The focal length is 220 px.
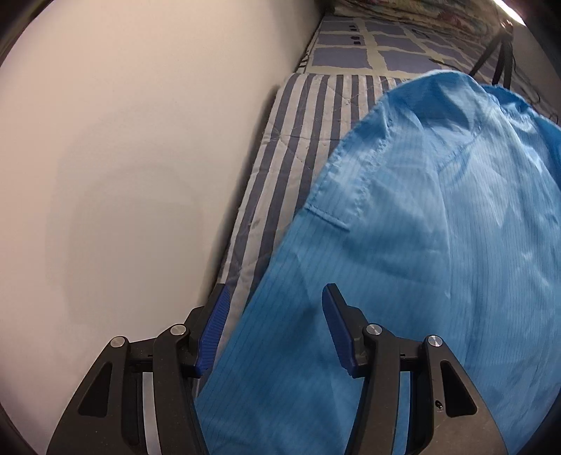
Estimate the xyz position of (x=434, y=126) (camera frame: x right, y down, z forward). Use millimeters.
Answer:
(177, -121, 177)

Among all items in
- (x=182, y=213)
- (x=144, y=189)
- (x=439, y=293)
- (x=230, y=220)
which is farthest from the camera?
(x=230, y=220)

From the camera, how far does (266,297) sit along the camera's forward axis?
0.149 metres

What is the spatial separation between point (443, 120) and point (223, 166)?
0.917 ft

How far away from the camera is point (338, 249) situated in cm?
14.5

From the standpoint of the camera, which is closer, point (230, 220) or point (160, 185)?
point (160, 185)

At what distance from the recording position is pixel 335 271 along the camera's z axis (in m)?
0.141

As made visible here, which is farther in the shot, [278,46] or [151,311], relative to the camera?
[278,46]

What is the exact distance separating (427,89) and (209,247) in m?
0.319

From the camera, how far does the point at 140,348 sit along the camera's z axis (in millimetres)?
71

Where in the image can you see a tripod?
[507, 49]

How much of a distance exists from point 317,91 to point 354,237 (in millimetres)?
237

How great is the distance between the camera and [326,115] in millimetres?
238

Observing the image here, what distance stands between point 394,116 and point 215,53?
210 mm

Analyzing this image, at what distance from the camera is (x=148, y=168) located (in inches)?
6.05

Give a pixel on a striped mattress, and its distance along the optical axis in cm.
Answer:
(309, 115), 24.6 cm

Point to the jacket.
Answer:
[421, 227]

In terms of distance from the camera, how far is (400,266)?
0.128 meters

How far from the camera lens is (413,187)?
0.143 meters

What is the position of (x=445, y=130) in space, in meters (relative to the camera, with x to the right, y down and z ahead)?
(0.193, -0.118, 0.173)
